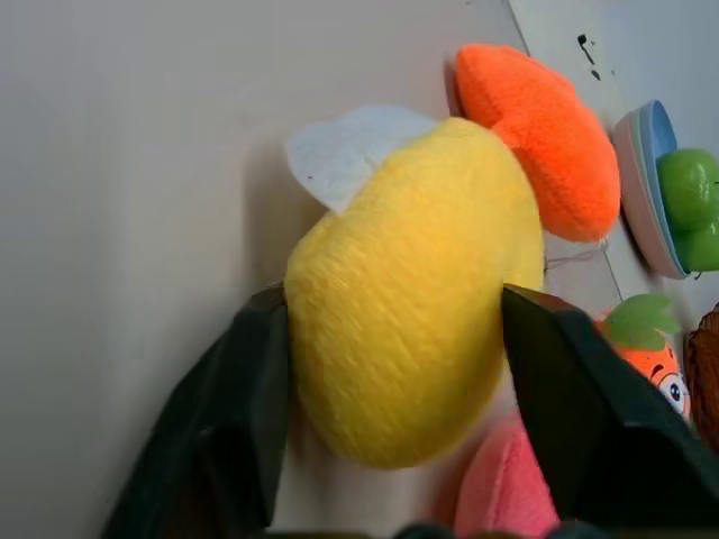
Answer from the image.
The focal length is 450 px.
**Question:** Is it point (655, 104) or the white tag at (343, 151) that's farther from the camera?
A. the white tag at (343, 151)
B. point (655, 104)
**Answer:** B

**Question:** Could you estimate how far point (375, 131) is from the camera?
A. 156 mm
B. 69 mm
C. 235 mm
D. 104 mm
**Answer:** D

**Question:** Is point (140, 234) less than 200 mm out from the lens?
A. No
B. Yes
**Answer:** B

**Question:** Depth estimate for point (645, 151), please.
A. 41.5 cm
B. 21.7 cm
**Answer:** A

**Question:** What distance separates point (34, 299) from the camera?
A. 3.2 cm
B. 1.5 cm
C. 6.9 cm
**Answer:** C

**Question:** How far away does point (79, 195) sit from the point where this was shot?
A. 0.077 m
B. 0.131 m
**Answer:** A

